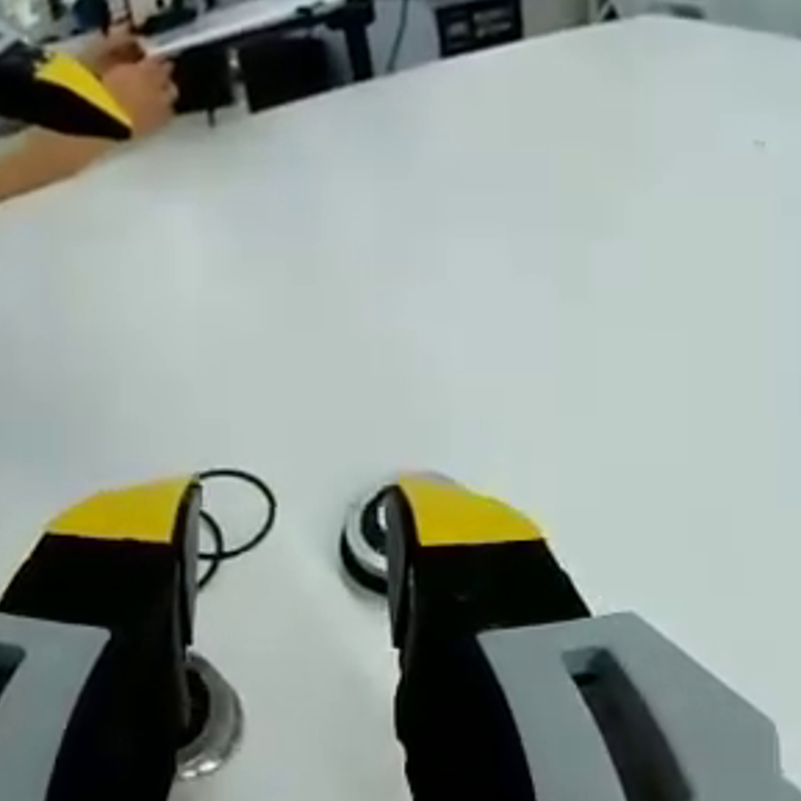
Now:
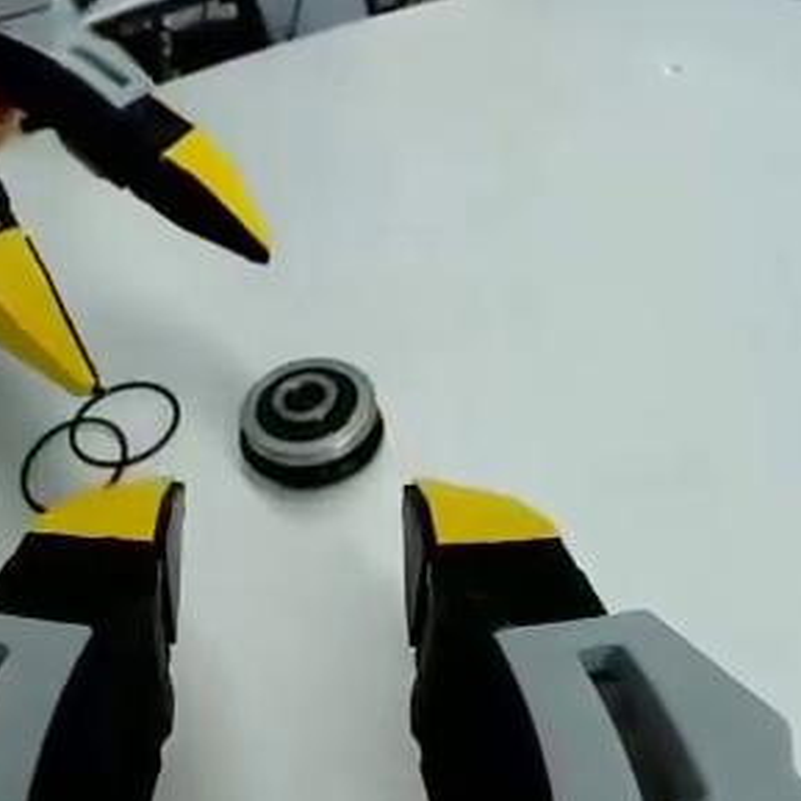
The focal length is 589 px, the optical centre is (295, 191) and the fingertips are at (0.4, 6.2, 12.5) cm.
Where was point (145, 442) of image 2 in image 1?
[242, 537]
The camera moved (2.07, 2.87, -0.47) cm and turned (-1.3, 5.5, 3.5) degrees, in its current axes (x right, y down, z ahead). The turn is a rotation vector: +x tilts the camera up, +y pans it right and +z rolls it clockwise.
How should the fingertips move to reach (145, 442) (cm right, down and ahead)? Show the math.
Same point in image 1: (242, 537)
Lens distortion: too large to triangulate
Estimated depth ≈ 18.5 cm
Right of the camera ≈ -5.1 cm
Down from the camera ≈ 8.6 cm
Offset = (right, down, depth) - fingertips = (-5.1, 8.6, 18.5) - (0.4, 6.2, 12.5) = (-5.5, 2.4, 6.0) cm
Would the fingertips close on that exact spot? no
